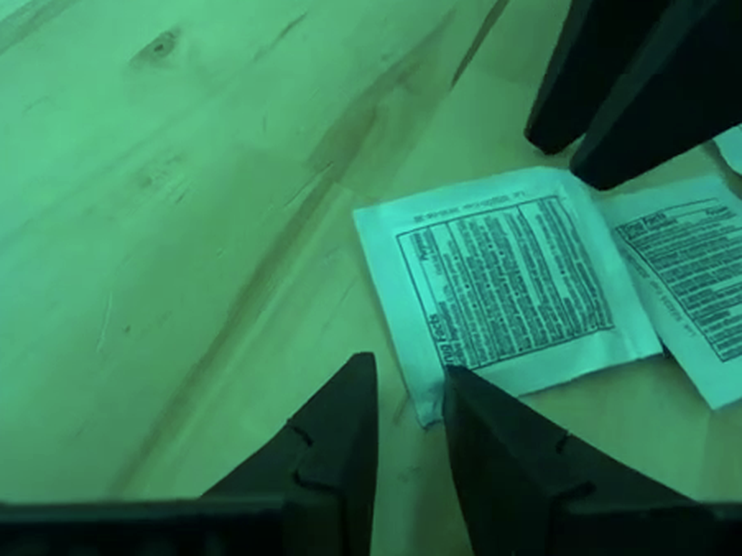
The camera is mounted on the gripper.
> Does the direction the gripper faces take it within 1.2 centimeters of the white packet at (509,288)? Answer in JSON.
{"answer": false}
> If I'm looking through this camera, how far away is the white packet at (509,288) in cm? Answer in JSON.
{"answer_cm": 11.9}
